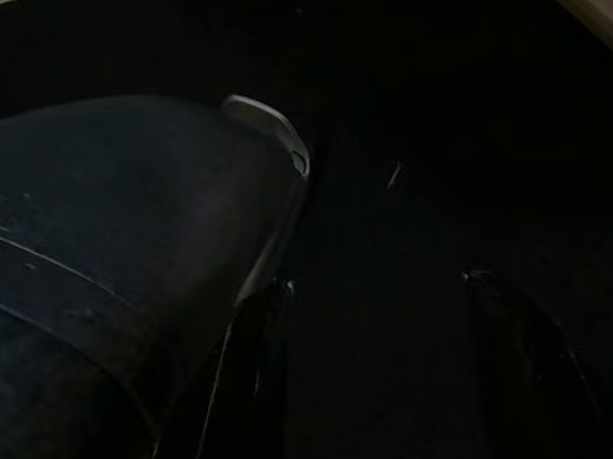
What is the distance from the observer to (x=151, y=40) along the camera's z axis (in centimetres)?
58.6

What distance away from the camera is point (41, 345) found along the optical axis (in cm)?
8.3

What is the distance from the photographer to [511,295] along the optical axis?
9.2 centimetres

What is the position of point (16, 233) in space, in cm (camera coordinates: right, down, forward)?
(-4.6, 0.1, 9.6)

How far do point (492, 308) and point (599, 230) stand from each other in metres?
0.56

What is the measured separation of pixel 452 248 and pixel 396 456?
220mm

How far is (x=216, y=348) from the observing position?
82 millimetres

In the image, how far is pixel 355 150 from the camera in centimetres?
59.1

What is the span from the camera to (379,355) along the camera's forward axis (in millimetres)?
609

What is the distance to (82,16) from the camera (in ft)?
1.91

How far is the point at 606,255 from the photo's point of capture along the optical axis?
0.59 meters

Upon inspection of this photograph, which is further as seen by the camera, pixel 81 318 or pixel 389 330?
pixel 389 330

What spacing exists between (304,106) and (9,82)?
28.9 centimetres

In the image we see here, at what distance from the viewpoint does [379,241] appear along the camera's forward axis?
1.967 feet

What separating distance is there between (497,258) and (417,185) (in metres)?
0.11

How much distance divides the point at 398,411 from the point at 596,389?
0.56m

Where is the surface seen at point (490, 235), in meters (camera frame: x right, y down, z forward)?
(0.185, 0.006, 0.593)

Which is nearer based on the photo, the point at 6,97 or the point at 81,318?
the point at 81,318

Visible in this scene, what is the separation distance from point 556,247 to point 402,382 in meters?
0.21

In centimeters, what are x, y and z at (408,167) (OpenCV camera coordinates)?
(10.2, -6.2, 59.0)
